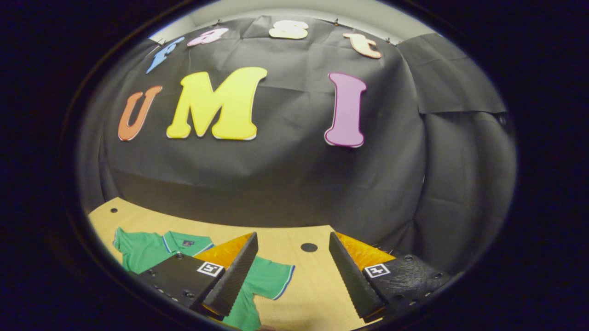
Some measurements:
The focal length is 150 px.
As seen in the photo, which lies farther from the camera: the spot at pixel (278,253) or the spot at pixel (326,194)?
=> The spot at pixel (326,194) lies farther out.
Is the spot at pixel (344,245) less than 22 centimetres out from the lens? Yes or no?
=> yes
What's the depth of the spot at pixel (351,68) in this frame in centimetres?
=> 45.2 centimetres or so.
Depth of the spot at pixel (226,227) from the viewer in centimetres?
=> Looks like 45.5 centimetres.
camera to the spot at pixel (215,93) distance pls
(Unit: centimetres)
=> Looks like 38.5 centimetres.
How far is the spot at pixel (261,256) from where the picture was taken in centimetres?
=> About 33.6 centimetres.
